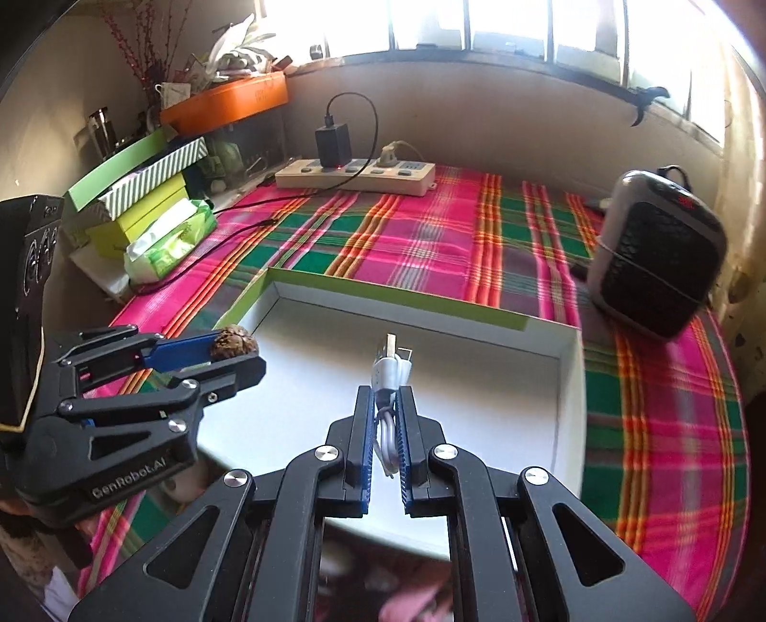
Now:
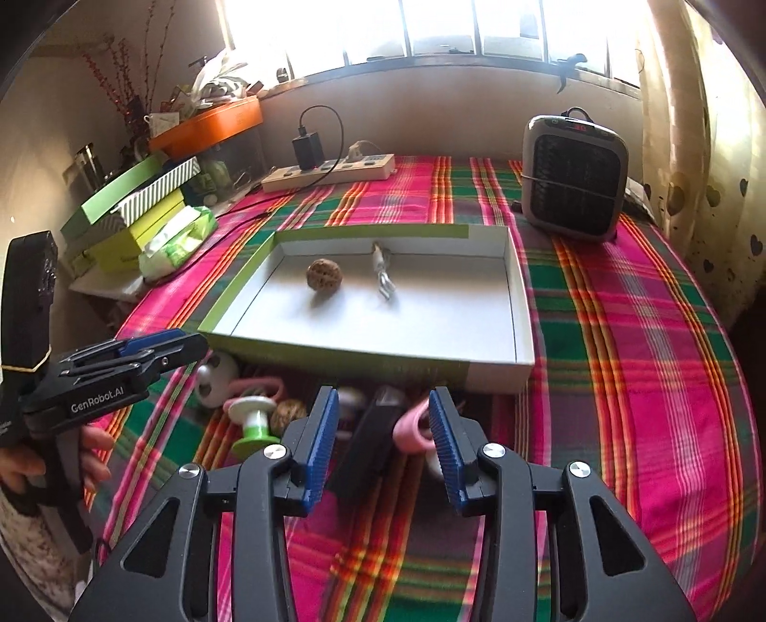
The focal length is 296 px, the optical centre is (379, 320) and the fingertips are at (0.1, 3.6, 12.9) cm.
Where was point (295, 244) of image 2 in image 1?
[292, 287]
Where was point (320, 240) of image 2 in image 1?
[324, 291]
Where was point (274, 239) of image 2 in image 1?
[268, 274]
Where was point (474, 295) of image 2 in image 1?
[514, 414]
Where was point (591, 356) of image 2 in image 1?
[622, 513]
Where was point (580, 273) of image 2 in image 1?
[638, 389]
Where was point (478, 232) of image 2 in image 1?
[538, 326]
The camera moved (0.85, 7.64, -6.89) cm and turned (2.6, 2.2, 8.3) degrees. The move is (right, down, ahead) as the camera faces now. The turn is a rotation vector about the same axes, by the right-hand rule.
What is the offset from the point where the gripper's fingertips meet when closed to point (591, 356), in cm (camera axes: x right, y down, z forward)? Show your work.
Same point in image 1: (622, 513)
Lens distortion: too large to triangulate
Estimated depth ≈ 17.6 cm
Right of the camera ≈ 15.6 cm
Down from the camera ≈ 2.7 cm
From the fingertips = (right, down, depth) - fingertips = (15.6, 2.7, 17.6) - (0.1, 3.6, 12.9) = (15.5, -0.9, 4.7) cm
Between the fingers? no
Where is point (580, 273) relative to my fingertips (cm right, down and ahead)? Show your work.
Same point in image 1: (638, 389)
Lens distortion: too large to triangulate
Estimated depth ≈ 23.3 cm
Right of the camera ≈ 19.2 cm
Down from the camera ≈ -4.5 cm
From the fingertips = (right, down, depth) - fingertips = (19.2, -4.5, 23.3) - (0.1, 3.6, 12.9) = (19.1, -8.1, 10.4) cm
Between the fingers? no
